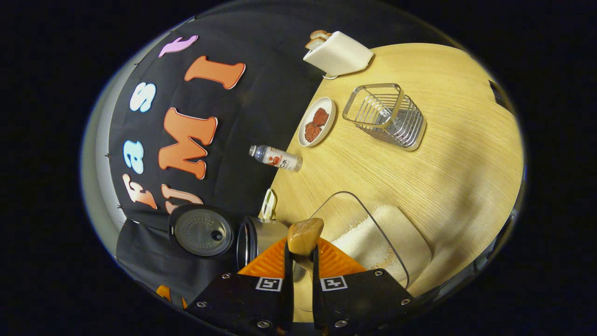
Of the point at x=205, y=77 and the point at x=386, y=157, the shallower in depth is the point at x=386, y=157.
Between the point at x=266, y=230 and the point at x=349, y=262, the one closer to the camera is the point at x=349, y=262.
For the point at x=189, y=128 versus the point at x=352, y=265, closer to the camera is the point at x=352, y=265.
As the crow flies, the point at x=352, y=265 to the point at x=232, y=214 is 95.6 centimetres.
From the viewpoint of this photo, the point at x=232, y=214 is 86.8 centimetres away.
